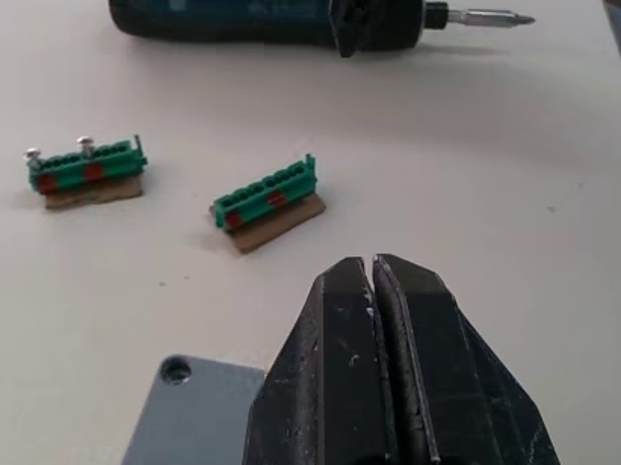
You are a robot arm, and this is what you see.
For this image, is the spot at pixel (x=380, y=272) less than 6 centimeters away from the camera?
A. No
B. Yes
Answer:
A
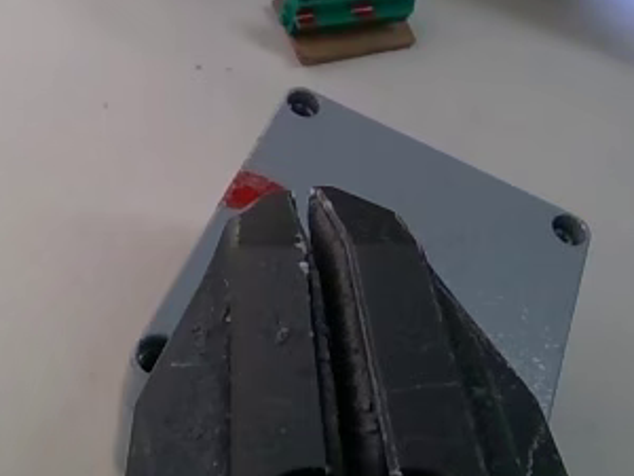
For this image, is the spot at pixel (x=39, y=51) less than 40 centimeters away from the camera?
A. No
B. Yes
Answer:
B
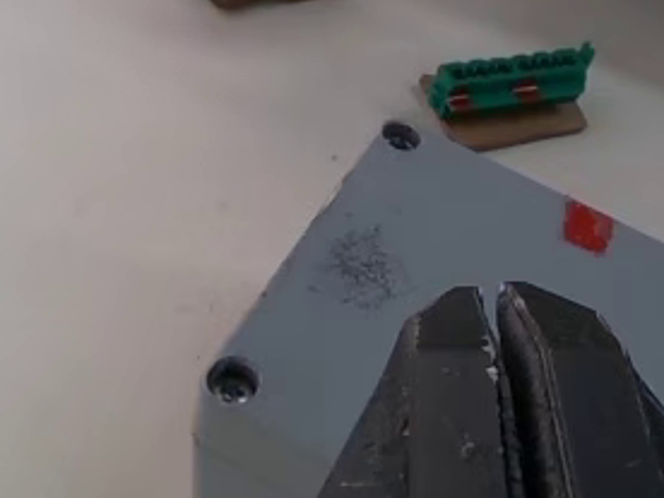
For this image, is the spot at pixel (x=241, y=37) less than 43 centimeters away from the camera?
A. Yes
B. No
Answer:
A
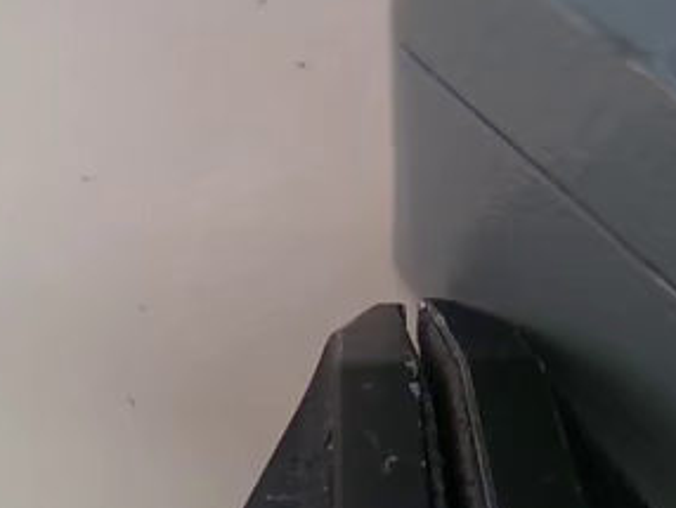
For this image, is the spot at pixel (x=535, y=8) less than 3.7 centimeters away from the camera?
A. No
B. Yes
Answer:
A
